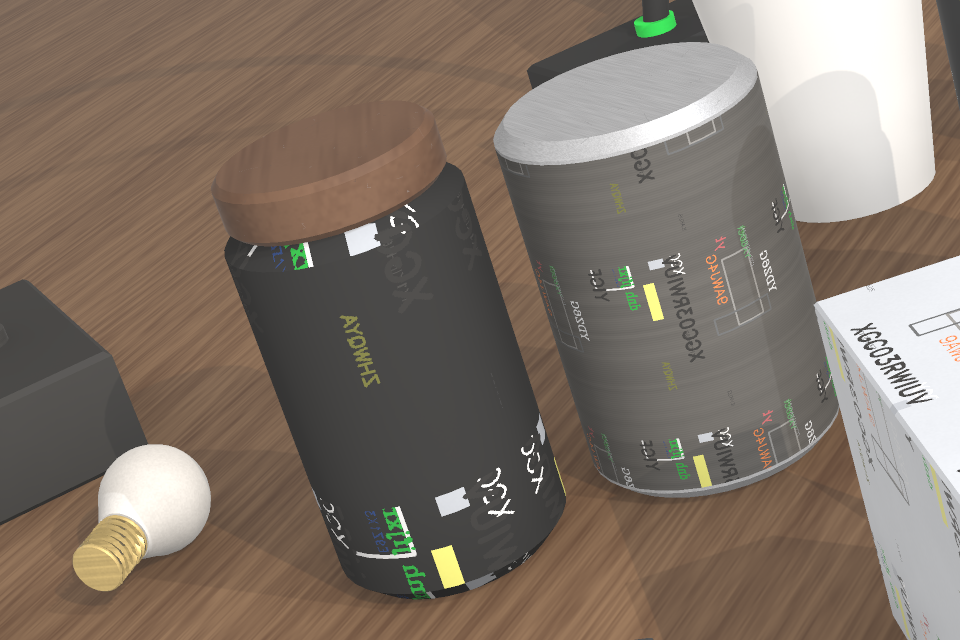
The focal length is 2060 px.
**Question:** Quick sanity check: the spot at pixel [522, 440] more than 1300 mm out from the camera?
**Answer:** no

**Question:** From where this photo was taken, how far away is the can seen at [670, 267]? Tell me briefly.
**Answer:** Its depth is about 540 mm.

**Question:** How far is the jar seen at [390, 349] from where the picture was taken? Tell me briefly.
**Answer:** About 529 mm from the camera.

